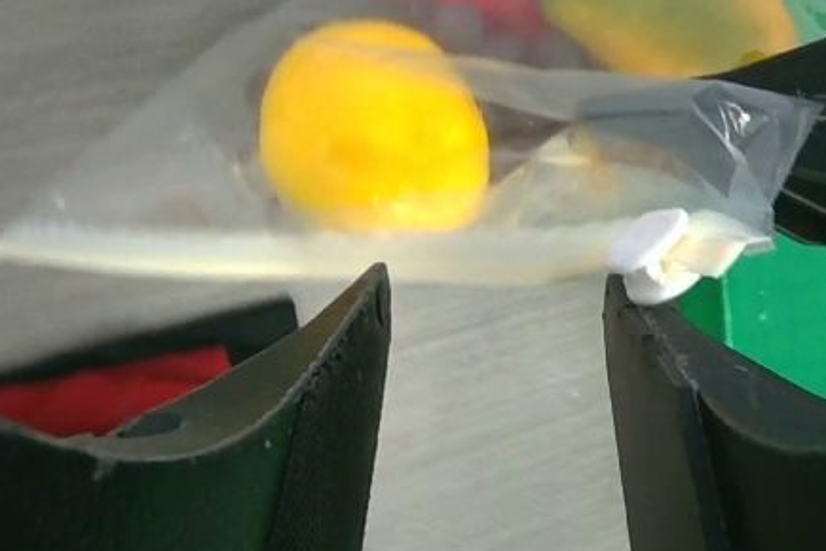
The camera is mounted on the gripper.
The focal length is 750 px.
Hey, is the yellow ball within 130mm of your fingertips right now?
yep
